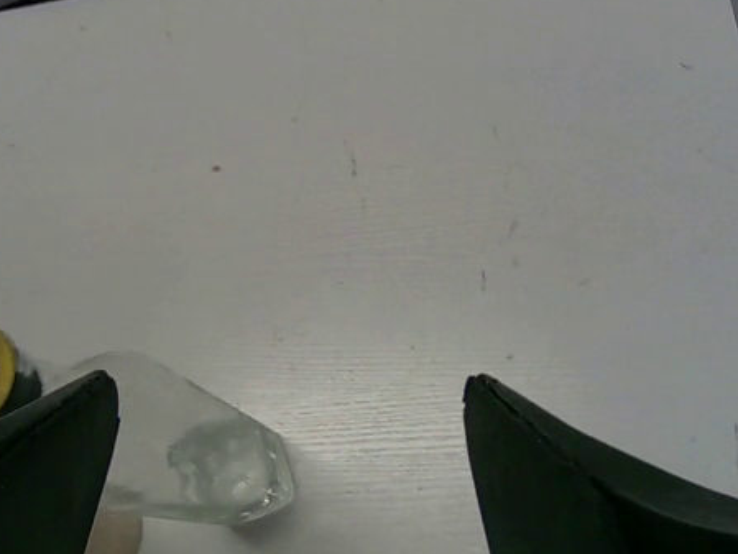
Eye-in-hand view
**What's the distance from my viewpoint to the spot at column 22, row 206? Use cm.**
It's about 53.0 cm away.

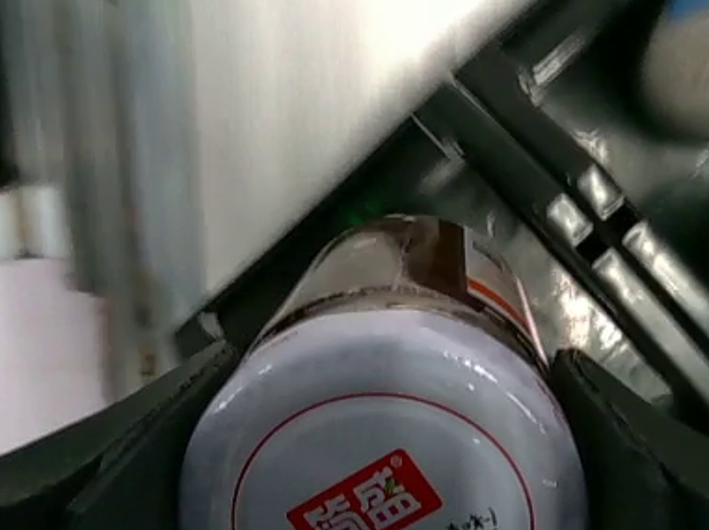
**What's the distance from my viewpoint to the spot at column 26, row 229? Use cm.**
It's about 26.6 cm away.

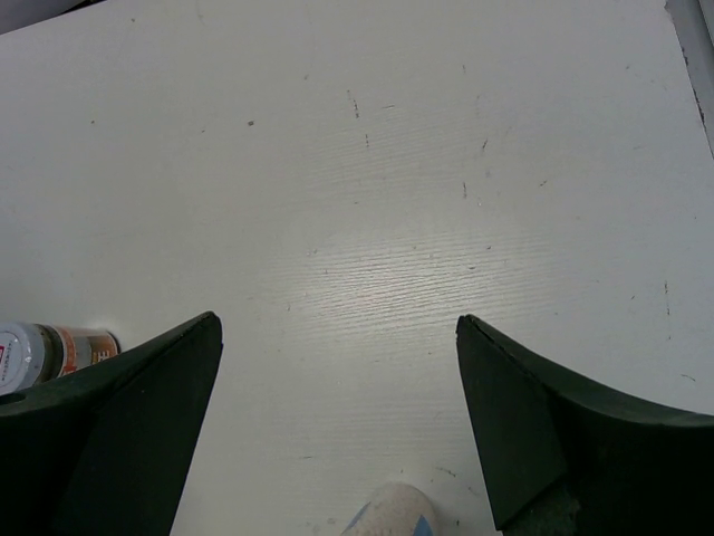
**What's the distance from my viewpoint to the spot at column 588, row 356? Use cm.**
It's about 32.7 cm away.

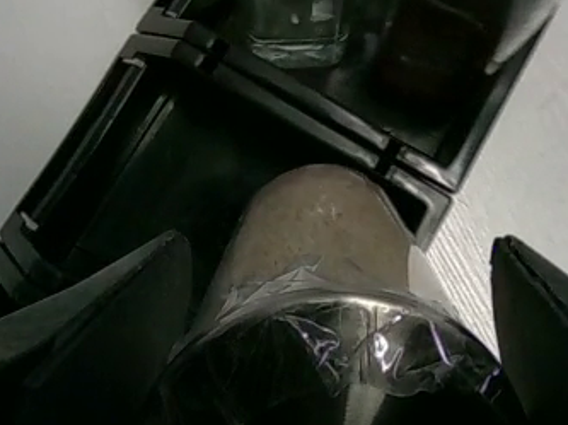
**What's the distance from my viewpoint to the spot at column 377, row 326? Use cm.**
It's about 9.4 cm away.

